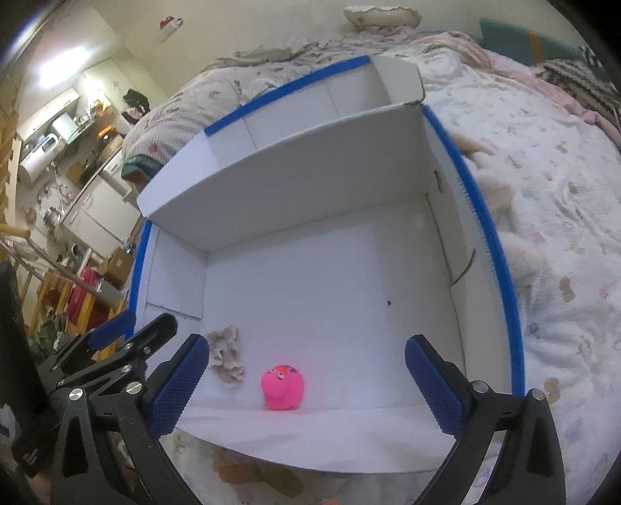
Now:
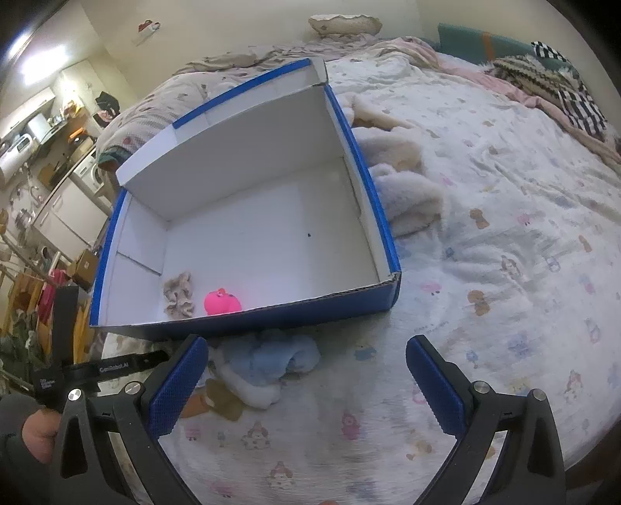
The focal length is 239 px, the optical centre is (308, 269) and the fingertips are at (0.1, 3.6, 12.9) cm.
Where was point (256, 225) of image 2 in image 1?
[320, 279]
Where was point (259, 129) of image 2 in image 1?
[327, 155]
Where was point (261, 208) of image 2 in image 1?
[326, 254]
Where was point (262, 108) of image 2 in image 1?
[334, 128]
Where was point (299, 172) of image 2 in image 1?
[373, 209]
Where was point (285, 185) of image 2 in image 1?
[356, 227]
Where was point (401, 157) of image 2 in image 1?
[495, 205]
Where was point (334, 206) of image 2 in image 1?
[420, 266]
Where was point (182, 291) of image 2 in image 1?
[229, 350]
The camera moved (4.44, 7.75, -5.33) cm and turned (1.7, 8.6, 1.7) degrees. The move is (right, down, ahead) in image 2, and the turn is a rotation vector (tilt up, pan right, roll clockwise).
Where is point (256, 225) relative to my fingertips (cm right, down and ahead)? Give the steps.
In image 1: (320, 279)
Lens distortion: small
Without the rotation = (320, 279) rotated by (-1.7, -8.6, -1.7) degrees = (284, 286)
Shift in y = 286 − 225 = 61 px
Pixels from centre = 286 − 269 = 17 px
Depth = (focal length × move down − pixels from centre × move ahead) ÷ shift = (239 × 7.75 − 17 × (-5.33)) ÷ 61 = (1852.25 − (-90.61)) ÷ 61 = 1942.86 ÷ 61 = 31.9 cm
Right of the camera ≈ -7.1 cm
Down from the camera ≈ -6.0 cm
Offset = (right, down, depth) − fingertips = (-7.1, -6.0, 31.9) − (0.1, 3.6, 12.9) = (-7.2, -9.6, 19.0) cm
Is that point where the fingertips would close? no
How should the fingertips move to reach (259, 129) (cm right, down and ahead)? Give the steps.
In image 1: (327, 155)
Lens distortion: too large to triangulate
Estimated depth ≈ 25.2 cm
Right of the camera ≈ -6.1 cm
Down from the camera ≈ -17.2 cm
Offset = (right, down, depth) − fingertips = (-6.1, -17.2, 25.2) − (0.1, 3.6, 12.9) = (-6.2, -20.8, 12.3) cm
Is that point where the fingertips would close? no
